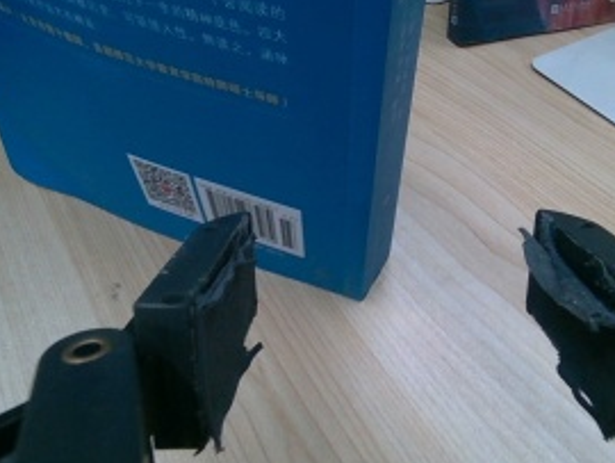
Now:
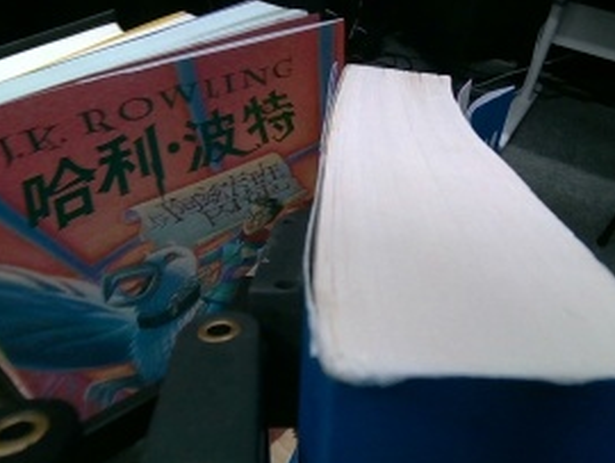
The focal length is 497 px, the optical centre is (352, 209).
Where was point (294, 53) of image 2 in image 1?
out of view
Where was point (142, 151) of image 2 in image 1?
out of view
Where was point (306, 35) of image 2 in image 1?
out of view
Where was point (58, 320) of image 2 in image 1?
out of view
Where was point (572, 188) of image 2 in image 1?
out of view
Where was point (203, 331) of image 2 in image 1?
on the gripper
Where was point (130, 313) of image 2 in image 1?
out of view
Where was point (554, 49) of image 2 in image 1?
out of view
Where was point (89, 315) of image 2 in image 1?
out of view
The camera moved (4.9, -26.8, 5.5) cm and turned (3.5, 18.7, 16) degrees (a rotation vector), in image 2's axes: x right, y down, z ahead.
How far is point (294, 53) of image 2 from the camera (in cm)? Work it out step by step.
In image 1: out of view, so can't triangulate
Depth by eye ≈ 20.7 cm
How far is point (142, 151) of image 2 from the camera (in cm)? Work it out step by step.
In image 1: out of view, so can't triangulate
Depth by eye ≈ 18.7 cm
